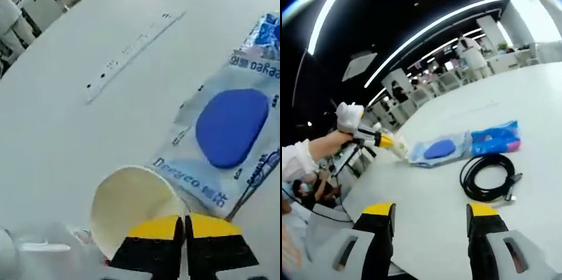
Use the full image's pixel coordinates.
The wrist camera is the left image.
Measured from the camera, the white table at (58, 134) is 0.37 meters away.
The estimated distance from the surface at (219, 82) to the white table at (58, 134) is 0.29 meters.
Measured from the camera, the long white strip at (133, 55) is 0.38 meters away.
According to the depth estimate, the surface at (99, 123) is 0.33 meters from the camera.
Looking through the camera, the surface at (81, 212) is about 0.27 meters away.
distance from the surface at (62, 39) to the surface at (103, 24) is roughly 0.16 meters
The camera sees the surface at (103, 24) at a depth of 0.51 meters.
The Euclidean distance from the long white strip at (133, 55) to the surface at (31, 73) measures 0.37 meters.
